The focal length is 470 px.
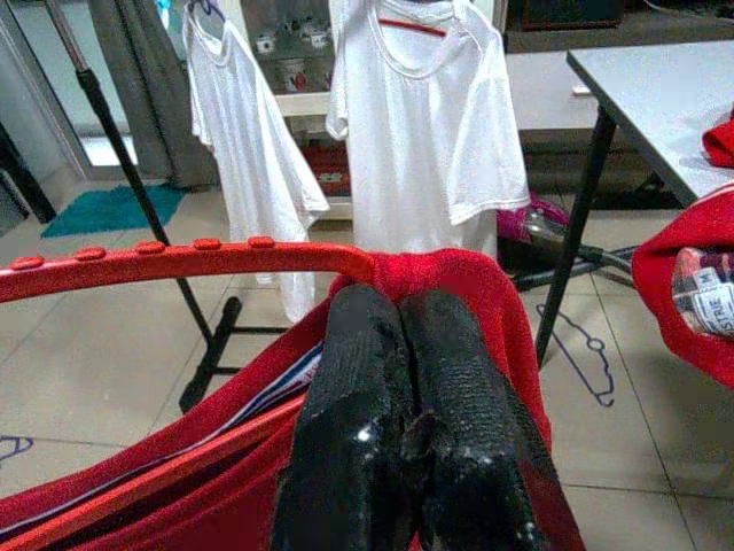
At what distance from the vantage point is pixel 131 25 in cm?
144.3

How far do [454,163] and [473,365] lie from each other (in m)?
0.640

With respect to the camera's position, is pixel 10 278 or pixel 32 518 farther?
pixel 32 518

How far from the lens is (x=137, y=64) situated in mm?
1524

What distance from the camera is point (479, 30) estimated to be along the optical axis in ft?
1.912

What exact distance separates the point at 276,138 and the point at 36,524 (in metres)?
0.605

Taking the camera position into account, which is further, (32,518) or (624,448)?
(624,448)

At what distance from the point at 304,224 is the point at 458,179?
0.832 ft

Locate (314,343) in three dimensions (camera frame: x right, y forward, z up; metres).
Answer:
(-0.014, 0.123, -0.019)

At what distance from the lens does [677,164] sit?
41.1 centimetres

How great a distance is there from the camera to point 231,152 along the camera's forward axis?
83.8 cm

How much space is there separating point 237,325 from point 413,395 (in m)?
1.263

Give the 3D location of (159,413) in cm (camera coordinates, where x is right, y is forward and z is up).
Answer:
(-48.5, 107.8, -33.5)

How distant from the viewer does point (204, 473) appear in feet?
0.418

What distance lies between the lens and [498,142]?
2.089 feet

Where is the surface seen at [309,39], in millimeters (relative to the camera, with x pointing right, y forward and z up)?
(-161, 1272, 635)

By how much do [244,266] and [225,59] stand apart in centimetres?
70.1

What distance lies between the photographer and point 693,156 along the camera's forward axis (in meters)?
0.418

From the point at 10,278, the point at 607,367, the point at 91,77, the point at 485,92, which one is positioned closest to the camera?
the point at 10,278

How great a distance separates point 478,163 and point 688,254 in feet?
1.347

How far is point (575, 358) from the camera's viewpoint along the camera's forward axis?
1.080 m

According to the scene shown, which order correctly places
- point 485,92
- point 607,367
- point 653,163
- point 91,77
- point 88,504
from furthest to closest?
point 607,367 > point 91,77 > point 485,92 > point 653,163 > point 88,504

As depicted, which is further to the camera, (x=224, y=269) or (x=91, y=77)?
(x=91, y=77)
